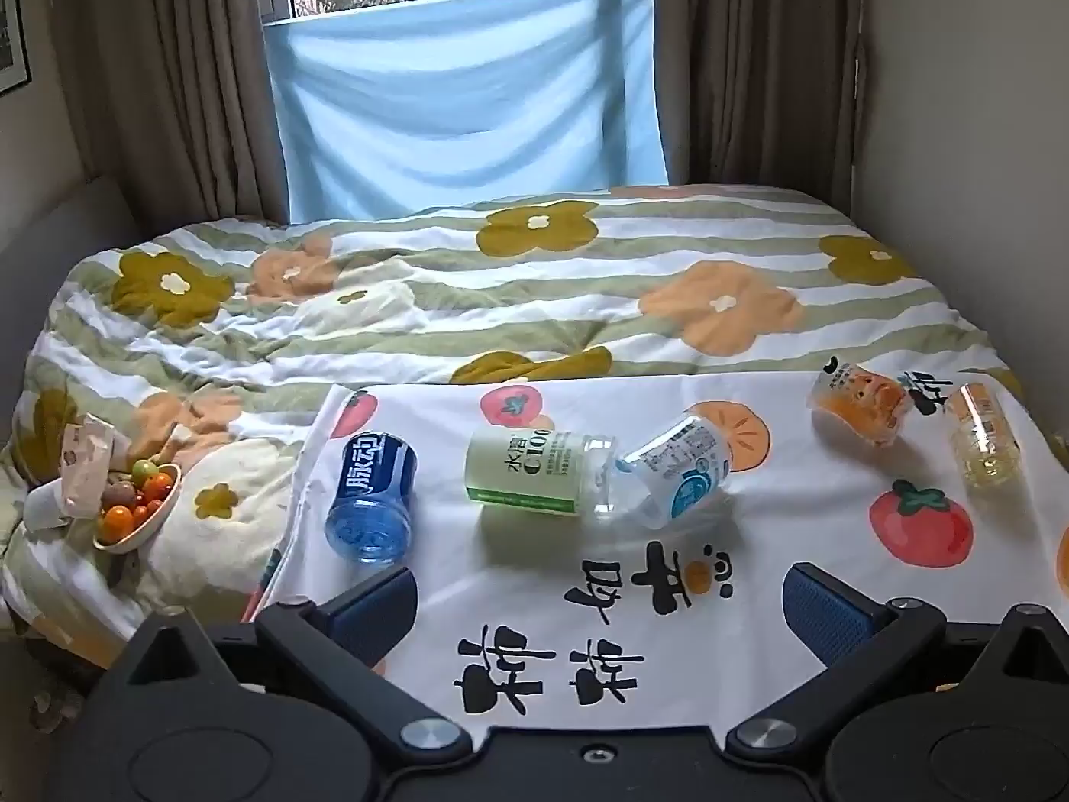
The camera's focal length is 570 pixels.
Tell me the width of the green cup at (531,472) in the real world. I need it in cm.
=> 5.8
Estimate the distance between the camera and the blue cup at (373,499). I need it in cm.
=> 37.8
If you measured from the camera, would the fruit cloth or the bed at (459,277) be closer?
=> fruit cloth
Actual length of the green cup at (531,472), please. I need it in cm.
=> 10.2
